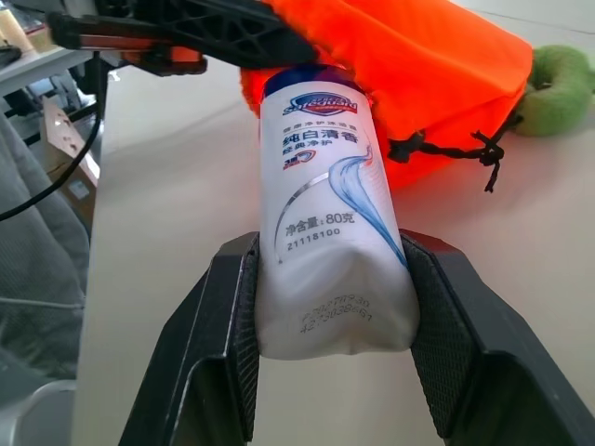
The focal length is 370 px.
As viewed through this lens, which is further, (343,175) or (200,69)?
(200,69)

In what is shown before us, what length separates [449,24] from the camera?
5.58 inches

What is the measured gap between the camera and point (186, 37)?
14.5cm

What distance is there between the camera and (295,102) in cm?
11.7

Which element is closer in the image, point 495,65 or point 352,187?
point 352,187

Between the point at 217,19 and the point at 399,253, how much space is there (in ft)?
0.38

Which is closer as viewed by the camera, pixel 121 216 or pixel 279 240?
pixel 279 240

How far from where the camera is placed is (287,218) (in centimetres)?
8.4

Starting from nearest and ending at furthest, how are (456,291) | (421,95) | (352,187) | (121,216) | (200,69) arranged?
(456,291), (352,187), (421,95), (200,69), (121,216)

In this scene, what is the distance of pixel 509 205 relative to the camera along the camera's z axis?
0.17 meters

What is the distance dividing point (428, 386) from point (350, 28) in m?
0.11

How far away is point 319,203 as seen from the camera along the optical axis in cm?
8.1

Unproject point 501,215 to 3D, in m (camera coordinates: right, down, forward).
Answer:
(0.095, -0.003, 0.165)

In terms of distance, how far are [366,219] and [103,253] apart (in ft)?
0.66

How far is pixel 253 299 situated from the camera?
7.7 cm

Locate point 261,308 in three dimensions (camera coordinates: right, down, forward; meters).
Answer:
(-0.006, 0.018, 0.074)

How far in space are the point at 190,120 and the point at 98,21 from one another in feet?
0.63

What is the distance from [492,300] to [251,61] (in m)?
0.12

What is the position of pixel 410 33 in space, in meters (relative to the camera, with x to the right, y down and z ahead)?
(0.044, -0.070, 0.134)

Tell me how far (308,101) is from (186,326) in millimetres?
80

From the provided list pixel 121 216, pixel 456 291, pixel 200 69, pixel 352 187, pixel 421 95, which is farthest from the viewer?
pixel 121 216

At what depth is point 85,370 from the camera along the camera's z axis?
0.17 m

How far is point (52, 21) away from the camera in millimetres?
143
